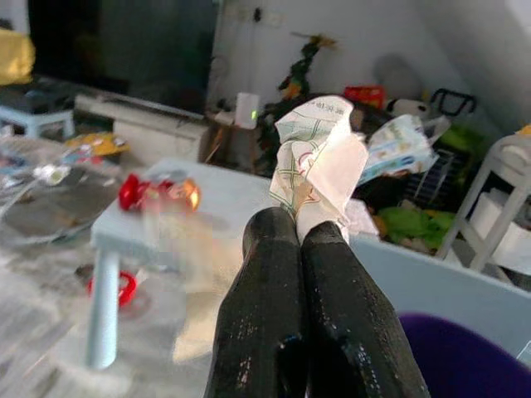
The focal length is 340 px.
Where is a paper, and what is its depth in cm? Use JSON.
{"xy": [321, 157], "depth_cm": 10.6}
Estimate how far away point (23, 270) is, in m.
1.17
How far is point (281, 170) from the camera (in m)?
0.11
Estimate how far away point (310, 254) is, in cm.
7.2
